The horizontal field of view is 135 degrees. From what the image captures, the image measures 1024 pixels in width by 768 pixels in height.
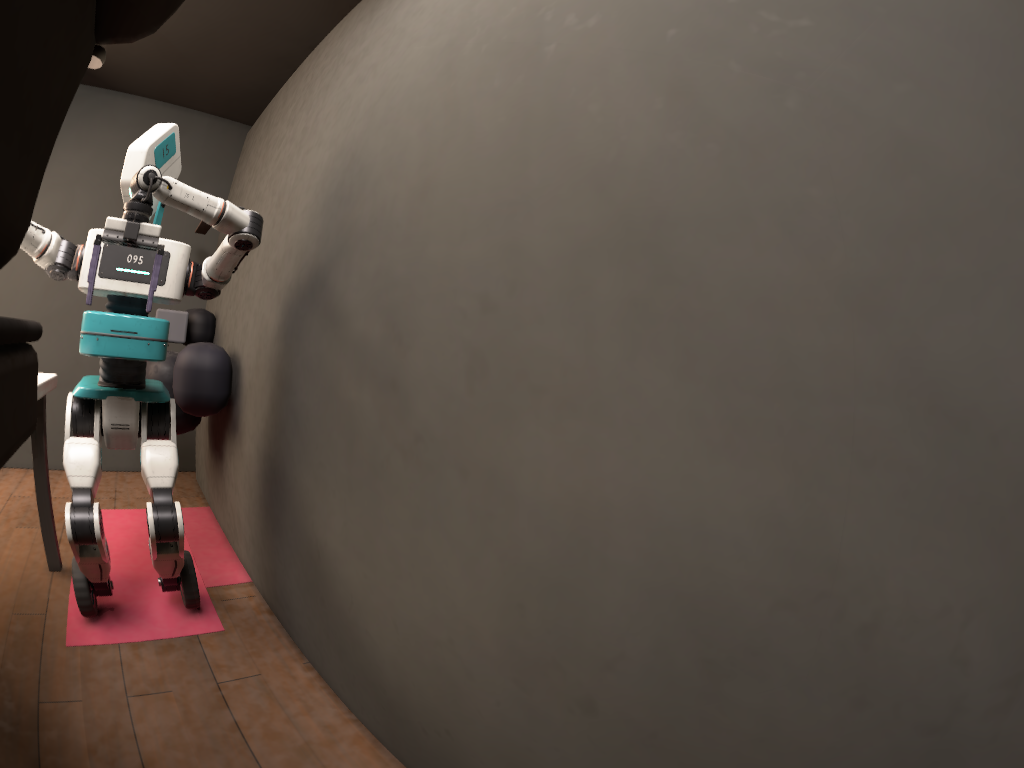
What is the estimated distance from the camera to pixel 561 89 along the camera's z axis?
21.14 inches

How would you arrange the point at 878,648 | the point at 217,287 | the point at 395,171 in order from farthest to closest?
the point at 217,287 > the point at 395,171 > the point at 878,648

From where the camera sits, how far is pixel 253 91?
1.99m

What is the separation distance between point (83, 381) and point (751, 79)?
1.64 meters

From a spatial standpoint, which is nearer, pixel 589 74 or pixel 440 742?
pixel 589 74

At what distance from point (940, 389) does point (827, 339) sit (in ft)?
0.40

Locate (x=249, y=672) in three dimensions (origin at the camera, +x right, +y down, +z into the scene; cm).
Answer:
(-75.2, 82.7, 89.4)

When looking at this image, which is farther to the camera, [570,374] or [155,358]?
[155,358]

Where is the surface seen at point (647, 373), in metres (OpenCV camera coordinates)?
(0.143, -0.011, 0.444)

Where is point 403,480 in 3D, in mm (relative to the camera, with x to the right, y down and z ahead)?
(-184, 164, 711)

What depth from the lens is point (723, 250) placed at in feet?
1.29

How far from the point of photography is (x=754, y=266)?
0.37 meters

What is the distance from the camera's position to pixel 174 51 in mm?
1408

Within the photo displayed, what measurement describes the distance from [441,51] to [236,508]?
69.31 inches

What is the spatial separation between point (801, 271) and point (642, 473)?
0.861 feet

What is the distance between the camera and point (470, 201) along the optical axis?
0.64 metres

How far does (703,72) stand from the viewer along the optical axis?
396mm

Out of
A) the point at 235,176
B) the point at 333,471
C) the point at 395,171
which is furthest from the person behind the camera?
the point at 235,176

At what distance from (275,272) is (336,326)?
0.59m

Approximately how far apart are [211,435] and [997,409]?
8.620 ft

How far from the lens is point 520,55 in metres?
0.60

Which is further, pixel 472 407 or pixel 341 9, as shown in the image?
pixel 341 9

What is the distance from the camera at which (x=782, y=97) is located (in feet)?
1.11
